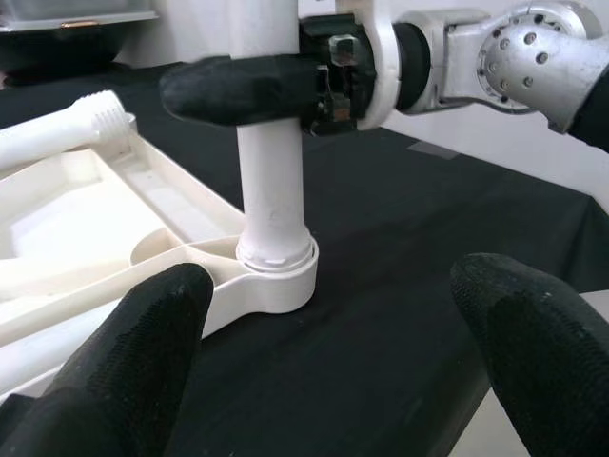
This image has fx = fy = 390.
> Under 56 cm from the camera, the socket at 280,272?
yep
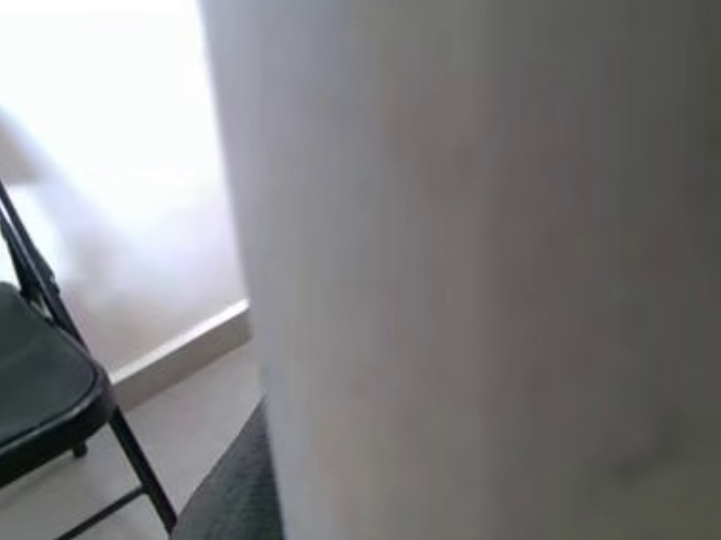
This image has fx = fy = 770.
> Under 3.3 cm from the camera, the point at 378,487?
nope
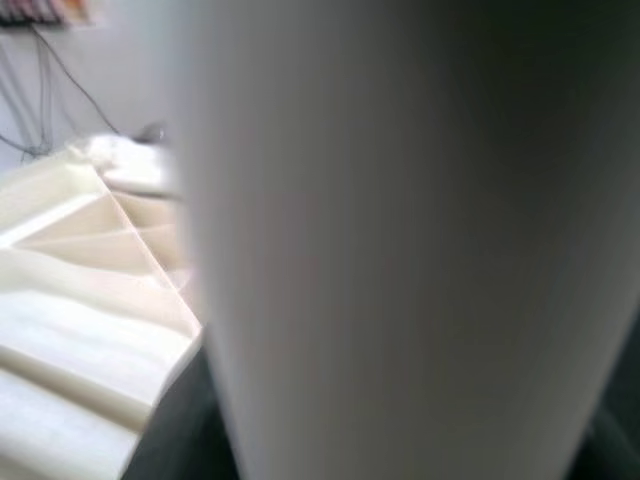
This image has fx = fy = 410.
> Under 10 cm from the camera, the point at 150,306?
nope
